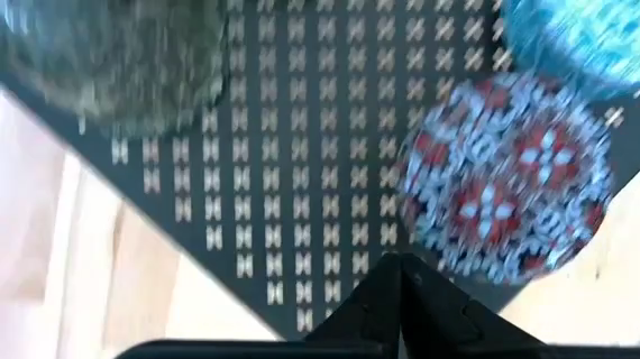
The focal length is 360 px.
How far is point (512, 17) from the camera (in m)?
0.123
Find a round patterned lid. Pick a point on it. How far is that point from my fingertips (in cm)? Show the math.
Where the fingertips would meet: at (396, 269), depth ≈ 11.0 cm
Round patterned lid: at (505, 181), depth ≈ 10.8 cm
Ahead = object depth - fingertip depth = 10.8 - 11.0 = -0.2 cm
Right of the fingertips ≈ 3.3 cm
Down from the fingertips ≈ -2.6 cm
Total distance = sqrt(ahead^2 + right^2 + down^2) = sqrt((-0.2)^2 + 3.3^2 + (-2.6)^2) = 4.2 cm
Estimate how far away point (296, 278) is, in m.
0.144
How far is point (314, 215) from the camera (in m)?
0.142
